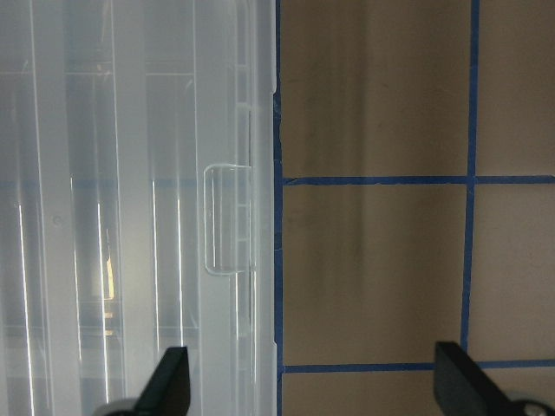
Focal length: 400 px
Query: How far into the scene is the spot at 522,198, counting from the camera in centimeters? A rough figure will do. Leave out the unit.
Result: 50
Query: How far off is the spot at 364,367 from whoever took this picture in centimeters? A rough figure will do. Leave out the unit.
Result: 52
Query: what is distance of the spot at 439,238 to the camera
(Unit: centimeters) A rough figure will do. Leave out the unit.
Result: 50
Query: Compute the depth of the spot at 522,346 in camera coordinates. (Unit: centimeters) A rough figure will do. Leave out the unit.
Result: 52
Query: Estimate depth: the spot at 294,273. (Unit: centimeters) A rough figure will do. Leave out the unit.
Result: 50
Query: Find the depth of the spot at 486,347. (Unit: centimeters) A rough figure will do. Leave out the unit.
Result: 52
